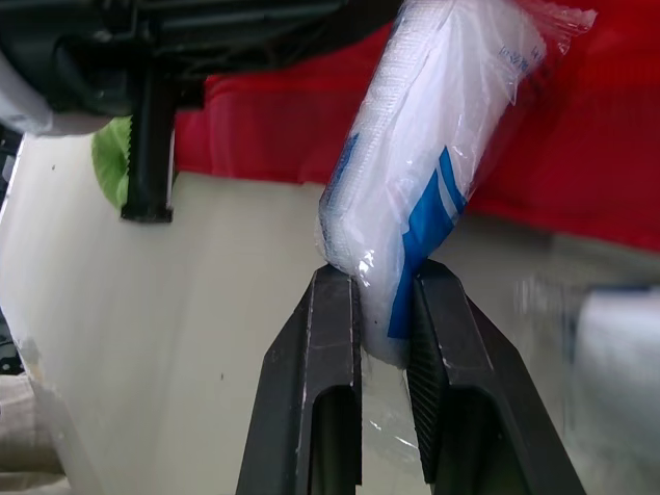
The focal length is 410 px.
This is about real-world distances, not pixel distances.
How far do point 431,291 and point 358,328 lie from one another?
15 mm

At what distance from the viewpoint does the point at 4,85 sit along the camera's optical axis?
11.8 centimetres

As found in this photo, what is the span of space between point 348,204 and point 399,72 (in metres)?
0.031

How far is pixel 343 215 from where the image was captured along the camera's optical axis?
78 mm

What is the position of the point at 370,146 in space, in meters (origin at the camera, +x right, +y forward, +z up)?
(0.008, 0.081, 0.020)

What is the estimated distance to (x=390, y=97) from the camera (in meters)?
0.083

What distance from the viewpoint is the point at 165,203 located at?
0.141m

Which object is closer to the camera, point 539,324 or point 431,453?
point 431,453

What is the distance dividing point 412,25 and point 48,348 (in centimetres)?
41.2

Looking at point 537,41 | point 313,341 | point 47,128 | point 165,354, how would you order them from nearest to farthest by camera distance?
point 313,341 < point 537,41 < point 47,128 < point 165,354

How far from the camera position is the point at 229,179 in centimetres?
22.2

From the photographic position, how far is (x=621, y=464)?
3.34 inches

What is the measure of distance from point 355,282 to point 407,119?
0.034m

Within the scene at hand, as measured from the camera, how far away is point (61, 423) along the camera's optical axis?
0.310 meters

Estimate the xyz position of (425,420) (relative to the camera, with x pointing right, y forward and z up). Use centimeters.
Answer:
(1.6, 6.7, -2.9)

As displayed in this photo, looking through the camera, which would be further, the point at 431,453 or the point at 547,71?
the point at 547,71

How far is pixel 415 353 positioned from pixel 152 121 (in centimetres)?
11.3

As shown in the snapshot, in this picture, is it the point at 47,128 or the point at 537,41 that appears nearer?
the point at 537,41

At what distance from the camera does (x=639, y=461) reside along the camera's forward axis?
0.273 feet

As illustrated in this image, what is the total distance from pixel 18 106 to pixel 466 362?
14.6cm

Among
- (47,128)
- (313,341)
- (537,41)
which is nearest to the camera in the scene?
(313,341)

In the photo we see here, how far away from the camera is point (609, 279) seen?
0.305ft

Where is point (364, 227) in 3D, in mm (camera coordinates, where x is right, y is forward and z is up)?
(6, 76, 4)
